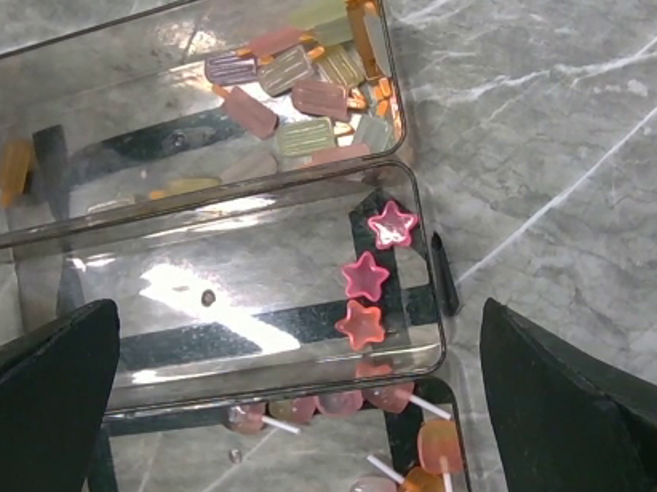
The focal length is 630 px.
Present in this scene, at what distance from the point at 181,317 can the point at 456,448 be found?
144mm

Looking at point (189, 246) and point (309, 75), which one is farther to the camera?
point (189, 246)

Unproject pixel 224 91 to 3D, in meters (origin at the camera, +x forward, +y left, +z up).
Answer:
(0.303, 0.050, 0.075)

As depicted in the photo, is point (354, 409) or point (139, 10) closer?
point (354, 409)

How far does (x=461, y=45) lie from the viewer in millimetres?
280

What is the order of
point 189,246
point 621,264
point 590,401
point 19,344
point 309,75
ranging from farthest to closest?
point 189,246, point 309,75, point 621,264, point 19,344, point 590,401

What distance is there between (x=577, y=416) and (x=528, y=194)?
196mm

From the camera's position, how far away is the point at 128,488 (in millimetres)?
321

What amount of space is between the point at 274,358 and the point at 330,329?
3.1 cm

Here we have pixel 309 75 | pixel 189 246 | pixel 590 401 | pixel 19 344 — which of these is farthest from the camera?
pixel 189 246

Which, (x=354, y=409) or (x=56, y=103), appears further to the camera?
(x=56, y=103)

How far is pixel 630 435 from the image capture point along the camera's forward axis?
3.04 inches

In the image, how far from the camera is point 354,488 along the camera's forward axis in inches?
11.47

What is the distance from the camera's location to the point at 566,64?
27.0cm

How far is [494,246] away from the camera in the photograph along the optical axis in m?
0.278

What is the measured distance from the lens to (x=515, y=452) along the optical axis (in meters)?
0.122

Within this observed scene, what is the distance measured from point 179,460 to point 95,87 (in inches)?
7.72

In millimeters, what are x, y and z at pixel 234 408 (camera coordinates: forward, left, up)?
(307, 46, -79)

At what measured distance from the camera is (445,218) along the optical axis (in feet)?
0.928

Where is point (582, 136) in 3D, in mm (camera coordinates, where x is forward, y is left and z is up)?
(269, -108, 47)

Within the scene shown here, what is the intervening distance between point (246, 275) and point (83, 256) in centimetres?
9.1

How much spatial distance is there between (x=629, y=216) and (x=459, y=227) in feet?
0.230

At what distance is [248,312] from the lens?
30.5 cm
